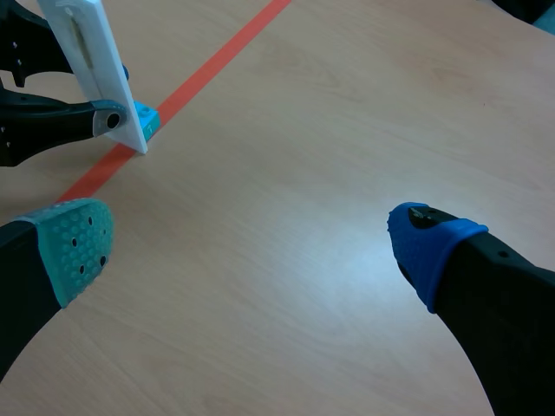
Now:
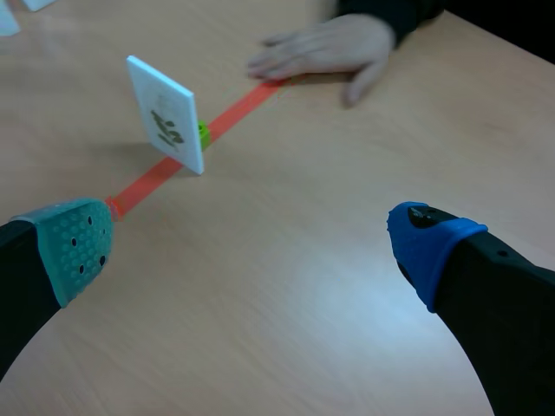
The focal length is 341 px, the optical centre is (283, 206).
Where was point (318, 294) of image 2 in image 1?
[297, 238]
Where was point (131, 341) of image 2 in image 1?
[125, 301]
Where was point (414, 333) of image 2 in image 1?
[387, 261]
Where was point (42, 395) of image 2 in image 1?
[47, 361]
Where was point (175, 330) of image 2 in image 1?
[167, 286]
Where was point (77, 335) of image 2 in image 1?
[71, 303]
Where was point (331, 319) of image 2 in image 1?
[311, 258]
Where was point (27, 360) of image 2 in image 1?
hidden
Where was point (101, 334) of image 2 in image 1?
[95, 300]
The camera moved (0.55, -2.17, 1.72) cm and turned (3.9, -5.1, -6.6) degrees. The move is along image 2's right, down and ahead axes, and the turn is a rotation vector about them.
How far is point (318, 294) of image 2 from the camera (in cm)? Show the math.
Same point in image 1: (297, 238)
Lens distortion: small
With the camera's turn undone = (297, 238) rotated by (-3.9, 5.1, 6.6) degrees = (323, 265)
Disparity in y = 265 - 294 = -29 px
Pixels from centre = 265 - 206 = 59 px
Depth = (focal length * move down - pixels from centre * move ahead) / disparity = (341 * (-2.17) - 59 * 1.72) / (-29) = (-739.97 - 101.48) / (-29) = -841.45 / (-29) = 29.0 cm
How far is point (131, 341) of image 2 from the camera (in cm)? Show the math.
Same point in image 1: (125, 301)
Lens distortion: small
With the camera's turn undone = (125, 301) rotated by (-3.9, 5.1, 6.6) degrees = (147, 305)
Disparity in y = 305 - 341 = -36 px
Pixels from centre = 305 - 206 = 99 px
Depth = (focal length * move down - pixels from centre * move ahead) / disparity = (341 * (-2.17) - 99 * 1.72) / (-36) = (-739.97 - 170.28) / (-36) = -910.25 / (-36) = 25.3 cm
